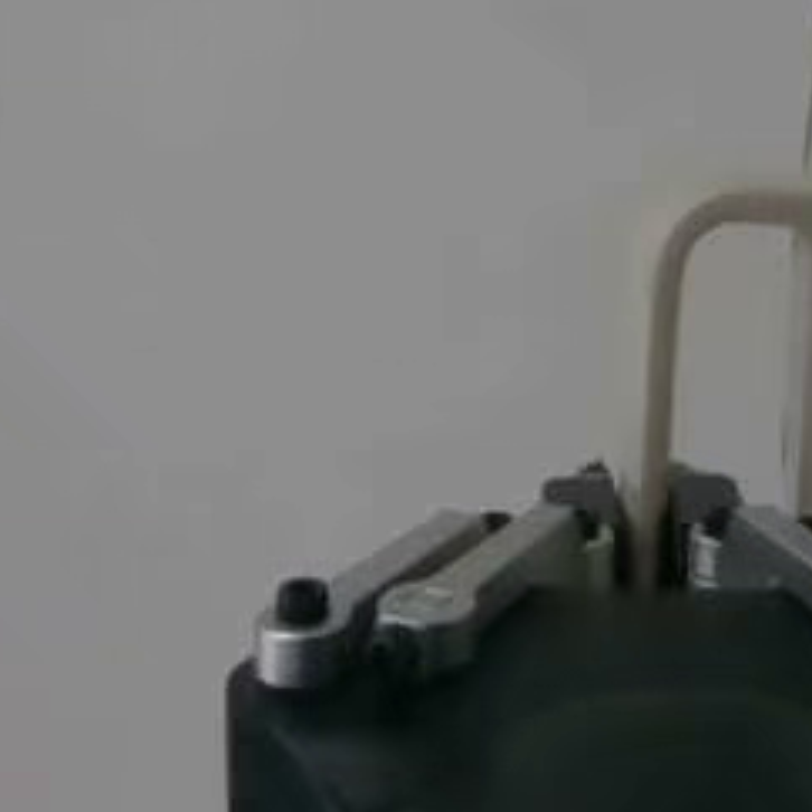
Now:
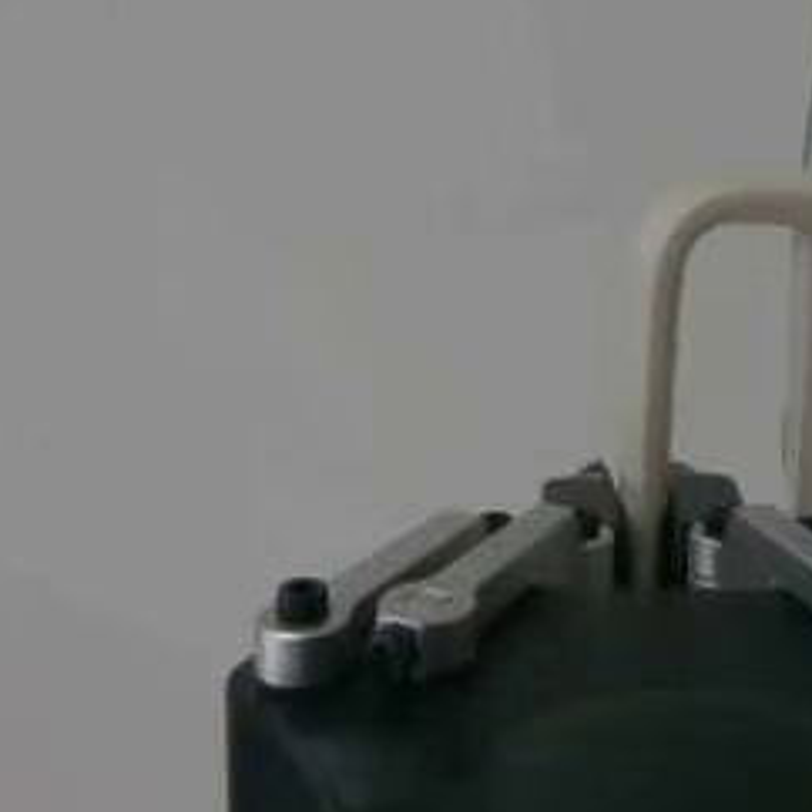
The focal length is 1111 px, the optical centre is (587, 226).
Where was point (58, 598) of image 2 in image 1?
[219, 135]
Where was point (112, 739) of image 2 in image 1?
[272, 269]
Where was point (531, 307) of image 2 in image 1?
out of view
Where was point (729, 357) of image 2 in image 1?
out of view
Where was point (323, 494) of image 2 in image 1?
[457, 15]
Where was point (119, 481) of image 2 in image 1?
[270, 17]
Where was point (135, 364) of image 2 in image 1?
out of view
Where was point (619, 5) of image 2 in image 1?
out of view
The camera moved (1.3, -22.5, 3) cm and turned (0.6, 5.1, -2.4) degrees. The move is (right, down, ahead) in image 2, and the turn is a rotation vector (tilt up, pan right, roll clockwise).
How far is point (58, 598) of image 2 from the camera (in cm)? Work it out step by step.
Match in image 1: (219, 135)
Lens distortion: small
Without the rotation = (219, 135) rotated by (-0.6, -5.1, 2.4) degrees = (110, 126)
Disparity in y = 126 - 598 = -472 px
Pixels from centre = 126 - 226 = -100 px
Depth = (focal length * move down - pixels from centre * move ahead) / disparity = (1111 * (-22.5) - (-100) * 3) / (-472) = (-24997.5 - (-300)) / (-472) = -24697.5 / (-472) = 52.3 cm
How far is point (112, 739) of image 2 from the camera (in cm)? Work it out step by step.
Match in image 1: (272, 269)
Lens distortion: small
Without the rotation = (272, 269) rotated by (-0.6, -5.1, 2.4) degrees = (160, 266)
Disparity in y = 266 - 739 = -473 px
Pixels from centre = 266 - 226 = 40 px
Depth = (focal length * move down - pixels from centre * move ahead) / disparity = (1111 * (-22.5) - 40 * 3) / (-473) = (-24997.5 - 120) / (-473) = -25117.5 / (-473) = 53.1 cm
